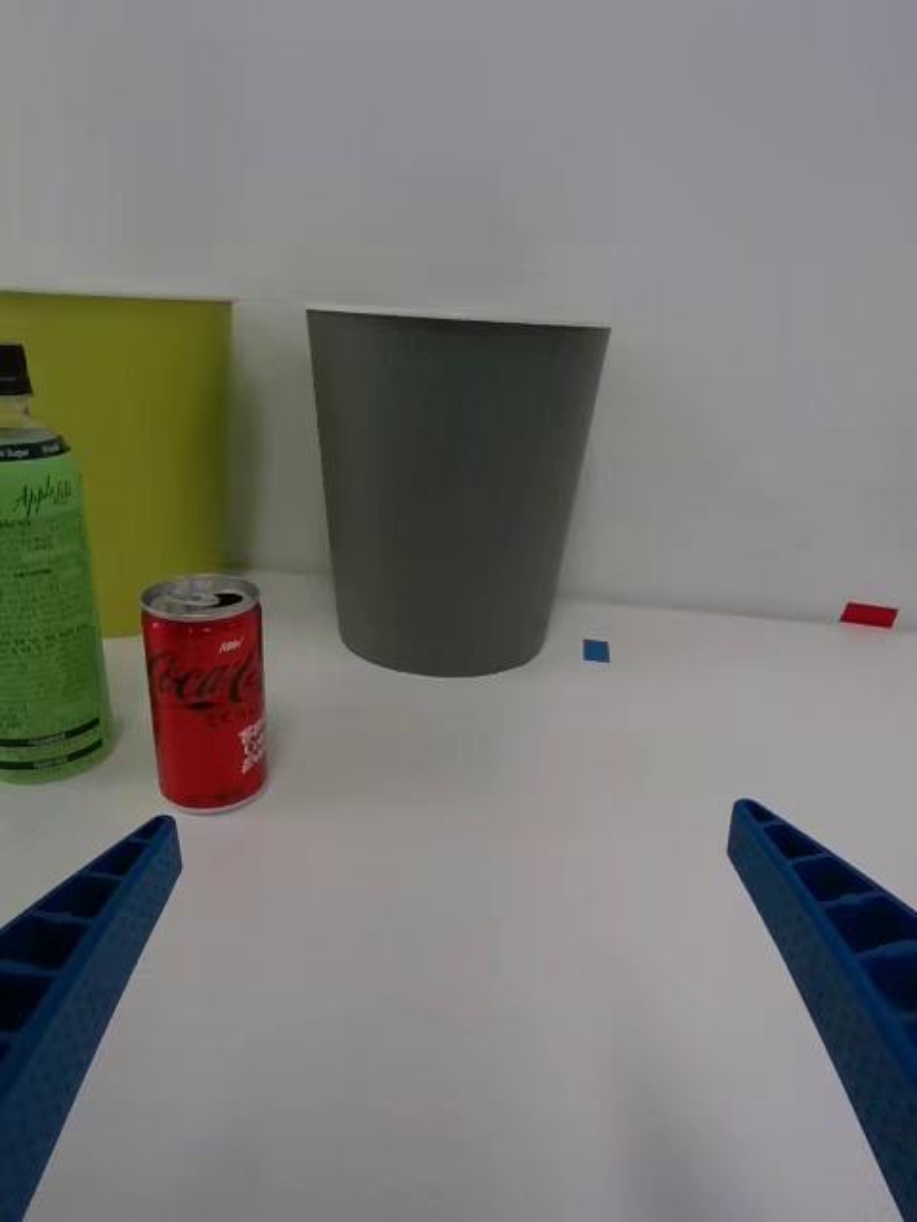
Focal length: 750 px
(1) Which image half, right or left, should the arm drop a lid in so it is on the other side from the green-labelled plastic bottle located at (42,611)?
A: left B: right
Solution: B: right
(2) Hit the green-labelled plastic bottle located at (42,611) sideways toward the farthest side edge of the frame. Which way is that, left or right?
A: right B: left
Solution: A: right
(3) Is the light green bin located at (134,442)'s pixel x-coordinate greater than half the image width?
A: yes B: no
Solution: B: no
